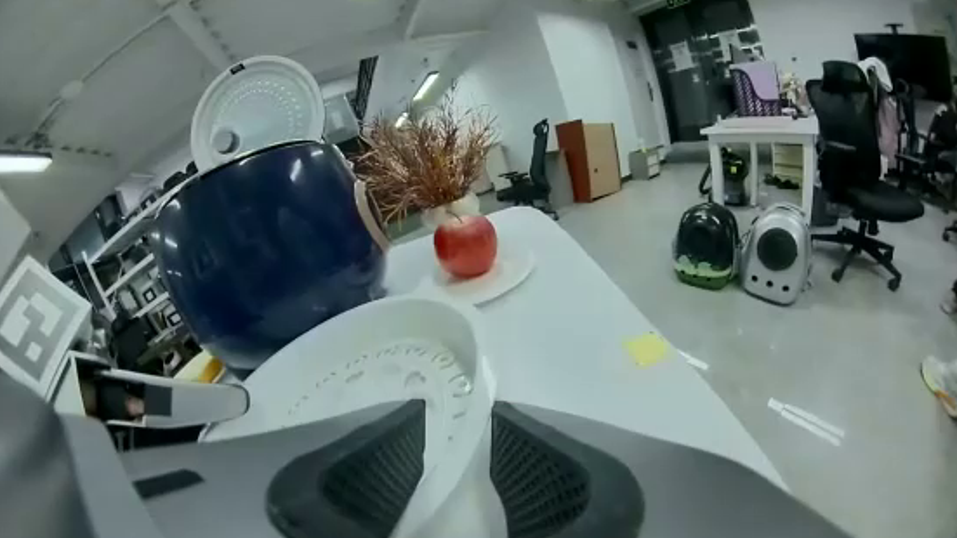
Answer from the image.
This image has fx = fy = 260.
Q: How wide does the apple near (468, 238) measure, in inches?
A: 2.8
